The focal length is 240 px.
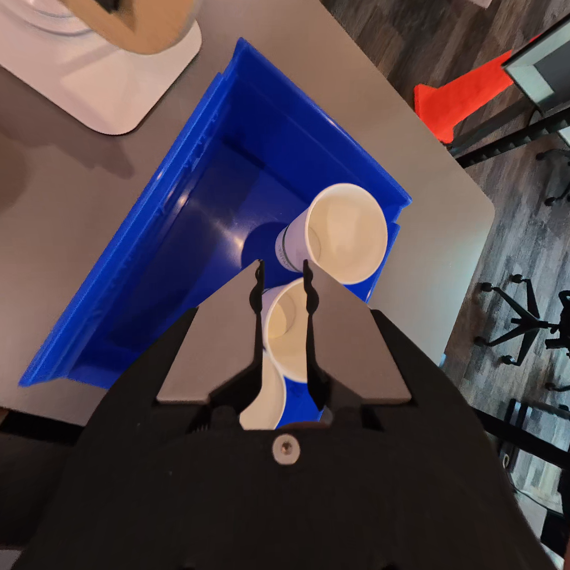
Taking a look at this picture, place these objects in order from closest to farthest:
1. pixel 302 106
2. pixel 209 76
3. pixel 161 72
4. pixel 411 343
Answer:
pixel 411 343 < pixel 302 106 < pixel 161 72 < pixel 209 76

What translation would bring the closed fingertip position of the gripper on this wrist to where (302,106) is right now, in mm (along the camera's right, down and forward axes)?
(16, -143, 59)

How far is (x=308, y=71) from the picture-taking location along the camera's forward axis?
316mm

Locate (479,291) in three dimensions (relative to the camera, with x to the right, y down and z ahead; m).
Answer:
(1.370, 0.049, 1.686)

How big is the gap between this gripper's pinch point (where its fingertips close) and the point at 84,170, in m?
0.229

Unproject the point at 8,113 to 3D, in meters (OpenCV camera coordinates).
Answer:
(-0.242, -0.150, 0.209)

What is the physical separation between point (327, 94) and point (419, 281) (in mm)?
316

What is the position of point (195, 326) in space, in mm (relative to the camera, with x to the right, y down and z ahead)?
(-32, 15, 86)

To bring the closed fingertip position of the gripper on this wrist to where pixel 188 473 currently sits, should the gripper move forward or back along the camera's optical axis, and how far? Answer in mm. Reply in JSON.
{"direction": "back", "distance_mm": 107}

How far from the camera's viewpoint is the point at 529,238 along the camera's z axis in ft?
6.297

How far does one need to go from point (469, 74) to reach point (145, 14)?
1.760 m

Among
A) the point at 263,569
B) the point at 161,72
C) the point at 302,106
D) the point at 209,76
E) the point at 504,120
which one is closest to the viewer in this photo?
the point at 263,569

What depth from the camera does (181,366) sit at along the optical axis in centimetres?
7.1

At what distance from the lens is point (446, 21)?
148.5cm

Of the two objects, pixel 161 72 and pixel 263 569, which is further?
pixel 161 72

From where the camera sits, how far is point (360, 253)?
0.737 ft

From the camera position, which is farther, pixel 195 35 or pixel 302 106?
pixel 195 35

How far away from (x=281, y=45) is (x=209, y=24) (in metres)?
0.088

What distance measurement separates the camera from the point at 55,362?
16.1 centimetres

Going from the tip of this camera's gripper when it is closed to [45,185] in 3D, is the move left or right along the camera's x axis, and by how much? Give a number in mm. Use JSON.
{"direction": "left", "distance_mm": 220}

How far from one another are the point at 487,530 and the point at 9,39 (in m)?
0.405

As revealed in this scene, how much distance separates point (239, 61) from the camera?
192 mm

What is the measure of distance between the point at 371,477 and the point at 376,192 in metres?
0.274

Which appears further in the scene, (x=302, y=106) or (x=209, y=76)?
(x=209, y=76)

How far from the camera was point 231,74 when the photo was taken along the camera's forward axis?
0.635 feet

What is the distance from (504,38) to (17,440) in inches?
118.98

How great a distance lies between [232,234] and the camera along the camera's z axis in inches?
11.22
